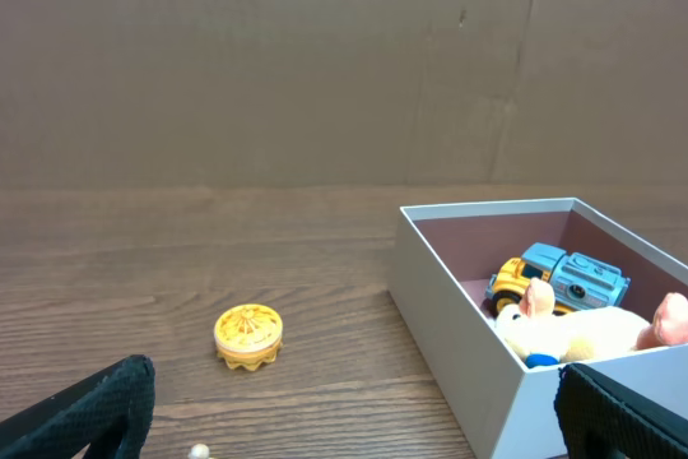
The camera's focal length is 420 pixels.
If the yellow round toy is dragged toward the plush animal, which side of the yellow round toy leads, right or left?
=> Right
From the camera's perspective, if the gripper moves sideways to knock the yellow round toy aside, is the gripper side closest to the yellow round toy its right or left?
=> Left
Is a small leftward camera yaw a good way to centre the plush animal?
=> No
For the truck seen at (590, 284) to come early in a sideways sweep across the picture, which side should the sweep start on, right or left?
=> Right
